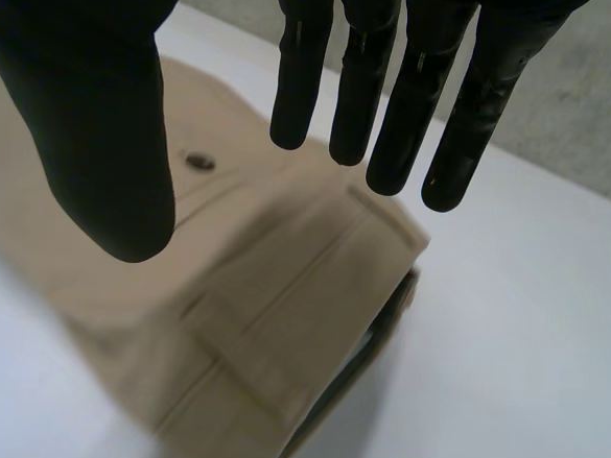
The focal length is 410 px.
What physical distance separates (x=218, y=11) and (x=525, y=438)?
0.81 metres

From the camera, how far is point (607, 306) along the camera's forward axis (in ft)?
1.28

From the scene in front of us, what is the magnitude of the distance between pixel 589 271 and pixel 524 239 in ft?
0.24

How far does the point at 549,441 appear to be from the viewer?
0.921ft

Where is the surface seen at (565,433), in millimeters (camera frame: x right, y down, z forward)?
(183, 144, 289)

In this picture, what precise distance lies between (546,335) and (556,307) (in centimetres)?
3.9

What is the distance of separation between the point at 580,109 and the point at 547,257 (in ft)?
1.08

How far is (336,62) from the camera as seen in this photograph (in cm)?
72.4

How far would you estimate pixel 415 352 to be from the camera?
0.29 m

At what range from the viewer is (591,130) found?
61.3cm

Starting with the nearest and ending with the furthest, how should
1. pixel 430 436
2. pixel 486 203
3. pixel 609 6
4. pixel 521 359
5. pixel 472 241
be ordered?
pixel 430 436 < pixel 521 359 < pixel 472 241 < pixel 486 203 < pixel 609 6

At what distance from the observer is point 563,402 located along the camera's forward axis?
0.30 meters

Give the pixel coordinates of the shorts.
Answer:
[264,293]

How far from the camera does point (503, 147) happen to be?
26.47 inches

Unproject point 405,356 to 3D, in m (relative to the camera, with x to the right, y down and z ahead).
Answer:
(0.070, 0.089, 0.287)

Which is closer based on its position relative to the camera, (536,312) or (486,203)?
(536,312)

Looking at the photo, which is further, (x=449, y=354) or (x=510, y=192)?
(x=510, y=192)

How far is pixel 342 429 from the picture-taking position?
0.25 meters
